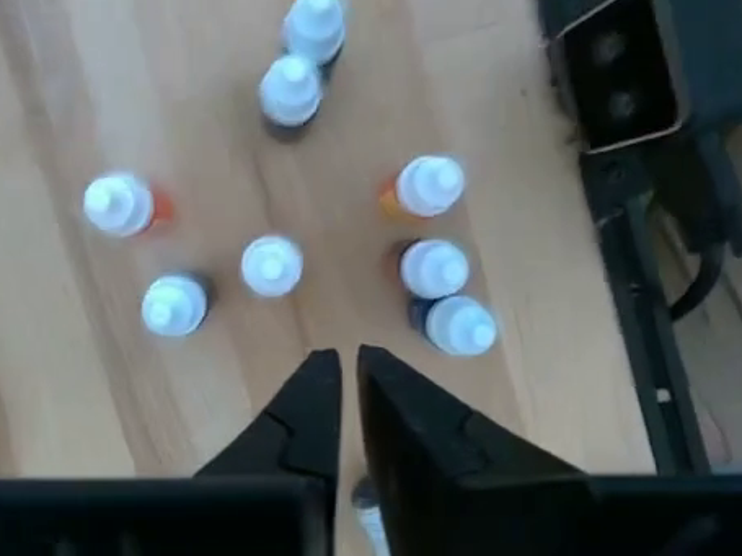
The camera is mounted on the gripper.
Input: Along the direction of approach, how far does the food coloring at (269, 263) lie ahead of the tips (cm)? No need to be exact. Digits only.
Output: 4
